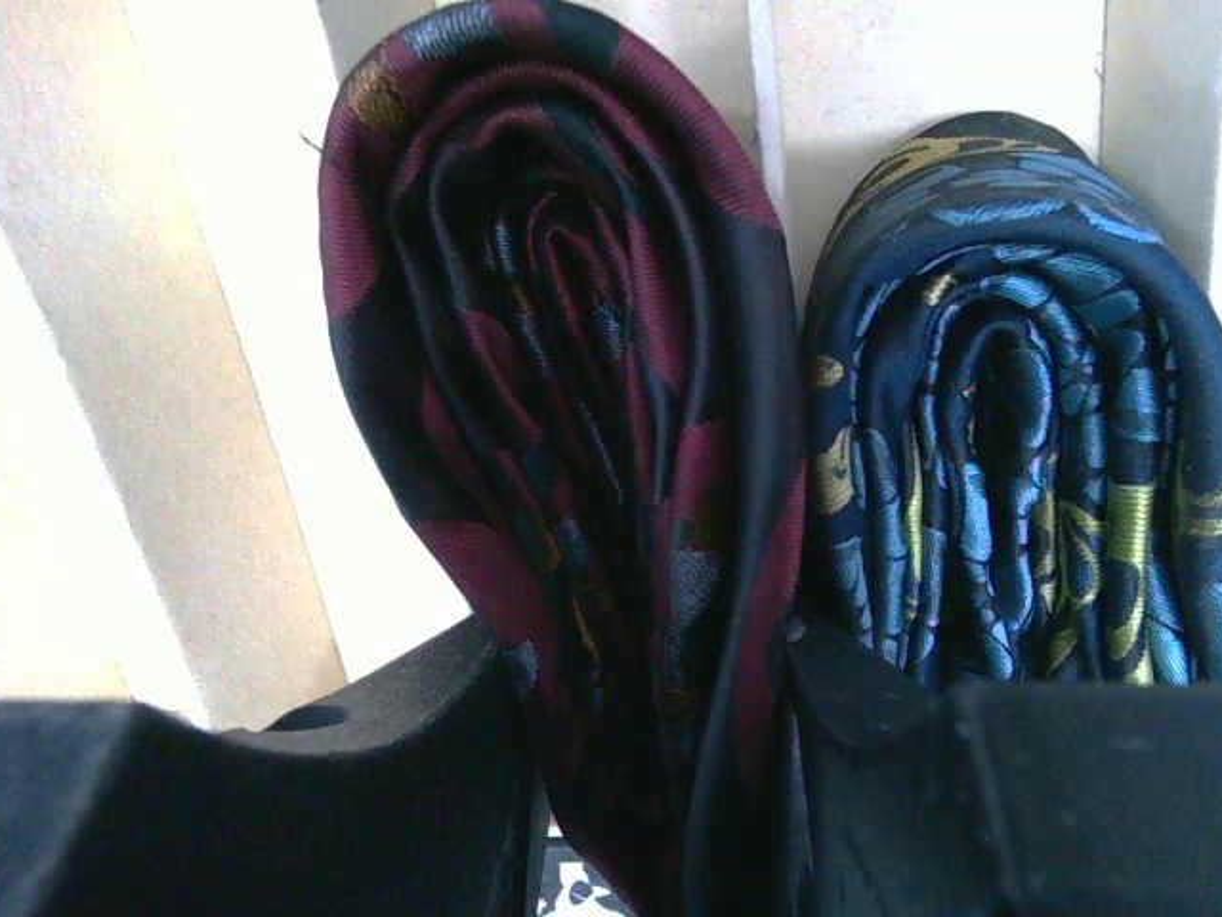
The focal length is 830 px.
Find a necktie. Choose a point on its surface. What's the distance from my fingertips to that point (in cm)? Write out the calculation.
Where the fingertips would meet: at (652, 565), depth ≈ 14.9 cm
Necktie: at (556, 281), depth ≈ 9.3 cm
Forward = object depth − fingertip depth = 9.3 − 14.9 = -5.6 cm
Right of the fingertips ≈ -0.8 cm
Down from the fingertips ≈ -3.8 cm
Straight-line distance = √(forward² + right² + down²) = √((-5.6)² + (-0.8)² + (-3.8)²) = 6.8 cm
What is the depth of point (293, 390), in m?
0.173
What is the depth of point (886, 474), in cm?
10.5
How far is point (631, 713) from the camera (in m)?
0.101
